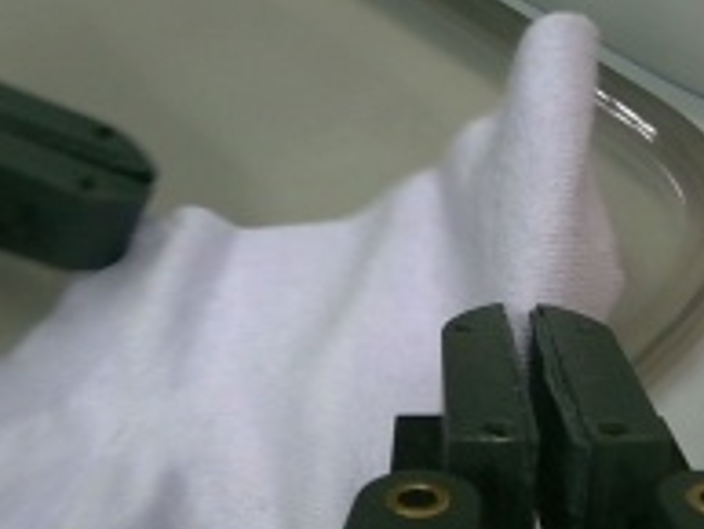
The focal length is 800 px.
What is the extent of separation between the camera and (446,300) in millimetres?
130

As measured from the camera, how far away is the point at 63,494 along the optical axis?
131mm

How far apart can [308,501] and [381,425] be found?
0.015 metres

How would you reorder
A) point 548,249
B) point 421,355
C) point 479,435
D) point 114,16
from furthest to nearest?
point 114,16, point 421,355, point 548,249, point 479,435

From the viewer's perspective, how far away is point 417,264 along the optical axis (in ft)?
0.461

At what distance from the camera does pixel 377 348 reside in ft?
0.426

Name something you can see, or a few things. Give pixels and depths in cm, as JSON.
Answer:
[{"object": "peak", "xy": [556, 158], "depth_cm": 10.9}]

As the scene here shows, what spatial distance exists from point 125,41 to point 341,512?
157mm

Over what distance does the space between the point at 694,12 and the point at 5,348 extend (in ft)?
0.505

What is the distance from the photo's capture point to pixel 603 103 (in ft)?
0.547

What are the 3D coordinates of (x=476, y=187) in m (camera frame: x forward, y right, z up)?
(0.136, 0.022, 0.013)

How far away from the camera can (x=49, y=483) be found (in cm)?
13.4

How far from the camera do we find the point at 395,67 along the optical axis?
7.58 inches

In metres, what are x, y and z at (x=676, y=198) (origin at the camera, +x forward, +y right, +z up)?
(0.150, 0.064, 0.013)

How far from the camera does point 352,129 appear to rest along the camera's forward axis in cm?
18.5

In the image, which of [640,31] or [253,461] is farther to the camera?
[640,31]

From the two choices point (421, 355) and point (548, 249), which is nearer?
point (548, 249)

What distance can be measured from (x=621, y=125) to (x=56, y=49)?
153 millimetres
